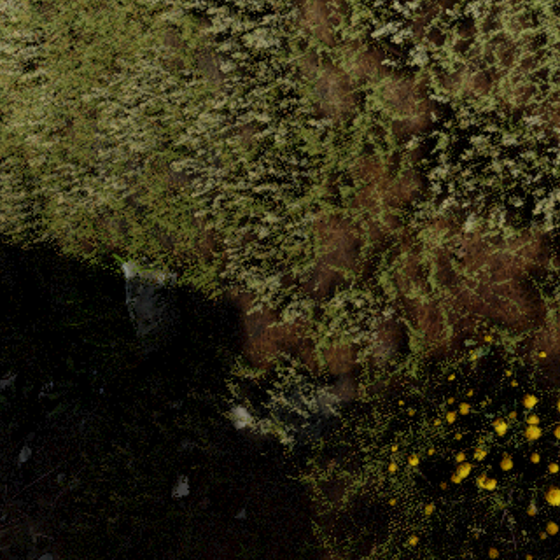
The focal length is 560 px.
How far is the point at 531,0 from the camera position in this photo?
5.93ft

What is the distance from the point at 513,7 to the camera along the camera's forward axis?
1.97 meters

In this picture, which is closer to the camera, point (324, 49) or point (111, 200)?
point (324, 49)

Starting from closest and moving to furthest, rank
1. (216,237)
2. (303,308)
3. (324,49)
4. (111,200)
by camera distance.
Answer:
1. (324,49)
2. (303,308)
3. (216,237)
4. (111,200)

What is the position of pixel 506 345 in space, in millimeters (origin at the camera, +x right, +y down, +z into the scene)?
(979, 279, 2332)

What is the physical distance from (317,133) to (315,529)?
1.66 metres

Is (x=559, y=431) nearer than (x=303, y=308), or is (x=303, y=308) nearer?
(x=559, y=431)

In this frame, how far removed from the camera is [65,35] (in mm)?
3210

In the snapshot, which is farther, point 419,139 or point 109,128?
point 109,128

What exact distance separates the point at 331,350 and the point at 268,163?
0.95 m

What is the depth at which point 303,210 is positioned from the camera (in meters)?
2.69

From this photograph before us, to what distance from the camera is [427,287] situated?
2.47 metres

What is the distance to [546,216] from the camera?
6.75ft

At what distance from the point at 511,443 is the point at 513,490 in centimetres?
16

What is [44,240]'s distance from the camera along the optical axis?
376 cm

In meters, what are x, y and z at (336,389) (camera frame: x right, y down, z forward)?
(0.29, 0.50, 2.74)

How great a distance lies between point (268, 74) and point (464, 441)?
182cm

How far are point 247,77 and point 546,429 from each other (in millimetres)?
1976

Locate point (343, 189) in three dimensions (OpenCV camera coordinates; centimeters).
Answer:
(31, -43, 259)

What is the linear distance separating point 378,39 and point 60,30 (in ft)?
6.24

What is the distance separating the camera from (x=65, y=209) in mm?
3497

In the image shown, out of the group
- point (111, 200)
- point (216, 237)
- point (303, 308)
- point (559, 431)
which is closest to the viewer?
point (559, 431)

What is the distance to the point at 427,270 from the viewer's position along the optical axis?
2459 millimetres
